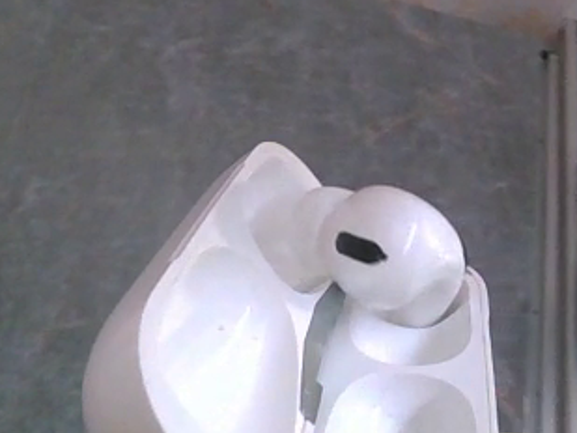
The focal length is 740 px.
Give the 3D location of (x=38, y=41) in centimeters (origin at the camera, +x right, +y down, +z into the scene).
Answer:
(-19.3, -13.6, 59.7)

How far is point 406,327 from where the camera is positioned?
0.09m

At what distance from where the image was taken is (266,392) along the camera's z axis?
0.07 meters

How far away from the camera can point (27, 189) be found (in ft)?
1.61

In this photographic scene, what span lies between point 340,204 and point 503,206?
459mm

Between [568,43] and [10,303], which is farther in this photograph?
[568,43]

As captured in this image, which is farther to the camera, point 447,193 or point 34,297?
point 447,193

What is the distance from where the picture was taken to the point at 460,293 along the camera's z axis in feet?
0.31

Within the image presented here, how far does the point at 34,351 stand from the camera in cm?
41.2

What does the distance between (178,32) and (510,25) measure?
0.35m

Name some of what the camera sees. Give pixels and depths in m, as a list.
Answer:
- white charging case [344,411]: 0.078 m

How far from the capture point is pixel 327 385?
8.0 centimetres

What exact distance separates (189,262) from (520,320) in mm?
421

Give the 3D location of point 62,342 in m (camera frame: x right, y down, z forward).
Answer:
(-0.123, 0.069, 0.417)

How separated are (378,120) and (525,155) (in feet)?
0.40

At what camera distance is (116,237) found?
0.47 m

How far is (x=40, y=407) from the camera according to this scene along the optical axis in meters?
0.39

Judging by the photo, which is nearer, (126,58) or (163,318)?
(163,318)
